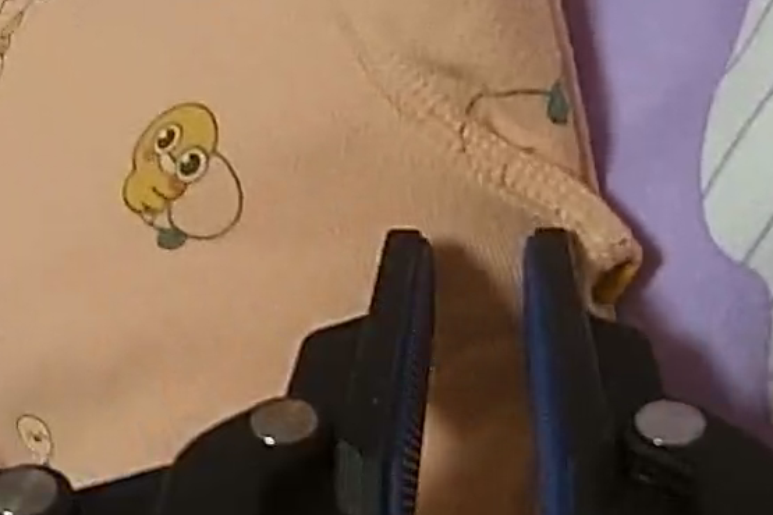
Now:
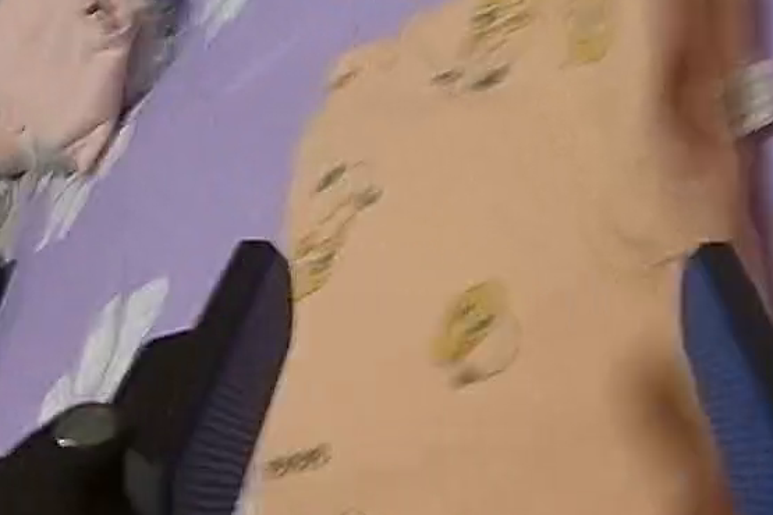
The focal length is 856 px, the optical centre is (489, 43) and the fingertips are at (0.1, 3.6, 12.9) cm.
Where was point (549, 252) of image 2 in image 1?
[291, 69]
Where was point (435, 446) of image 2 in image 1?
[138, 329]
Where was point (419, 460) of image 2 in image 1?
[118, 347]
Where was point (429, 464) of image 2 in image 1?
[131, 354]
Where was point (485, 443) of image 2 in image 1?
[205, 330]
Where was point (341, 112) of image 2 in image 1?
out of view
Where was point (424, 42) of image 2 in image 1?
out of view
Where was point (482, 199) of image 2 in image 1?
out of view
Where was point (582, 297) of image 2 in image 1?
[335, 127]
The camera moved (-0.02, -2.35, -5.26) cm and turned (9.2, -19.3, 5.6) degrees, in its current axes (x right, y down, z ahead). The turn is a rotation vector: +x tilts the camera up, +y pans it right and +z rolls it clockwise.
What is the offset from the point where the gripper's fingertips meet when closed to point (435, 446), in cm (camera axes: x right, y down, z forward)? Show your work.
In image 1: (138, 329)
Lens distortion: too large to triangulate
Estimated depth ≈ 19.3 cm
Right of the camera ≈ -1.3 cm
Down from the camera ≈ 9.9 cm
From the fingertips = (right, down, depth) - fingertips = (-1.3, 9.9, 19.3) - (0.1, 3.6, 12.9) = (-1.4, 6.3, 6.4) cm
Between the fingers? no
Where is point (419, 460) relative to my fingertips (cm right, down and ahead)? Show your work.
In image 1: (118, 347)
Lens distortion: too large to triangulate
Estimated depth ≈ 19.4 cm
Right of the camera ≈ -1.7 cm
Down from the camera ≈ 10.4 cm
From the fingertips = (right, down, depth) - fingertips = (-1.7, 10.4, 19.4) - (0.1, 3.6, 12.9) = (-1.8, 6.8, 6.5) cm
Between the fingers? no
